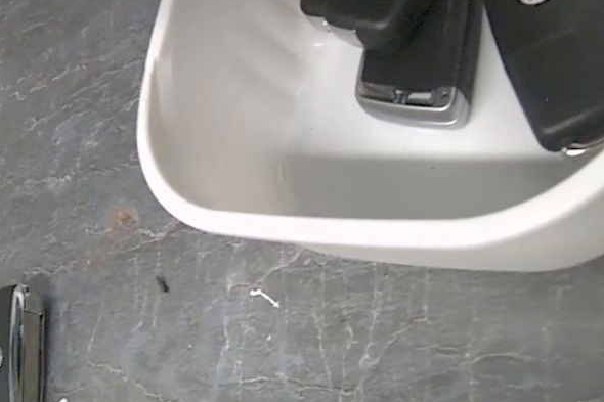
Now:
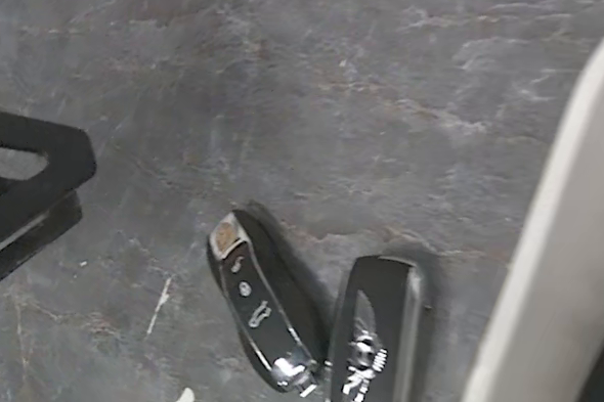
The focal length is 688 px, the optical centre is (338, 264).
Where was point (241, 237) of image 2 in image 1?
out of view
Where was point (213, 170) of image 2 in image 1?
out of view
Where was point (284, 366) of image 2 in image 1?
out of view
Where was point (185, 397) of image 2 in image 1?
out of view
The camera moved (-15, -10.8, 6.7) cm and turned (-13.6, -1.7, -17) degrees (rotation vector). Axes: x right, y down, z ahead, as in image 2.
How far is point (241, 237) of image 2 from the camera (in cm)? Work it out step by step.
In image 1: out of view, so can't triangulate
Estimated depth ≈ 28.7 cm
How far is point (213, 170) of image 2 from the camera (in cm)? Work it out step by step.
In image 1: out of view, so can't triangulate
Estimated depth ≈ 32.1 cm
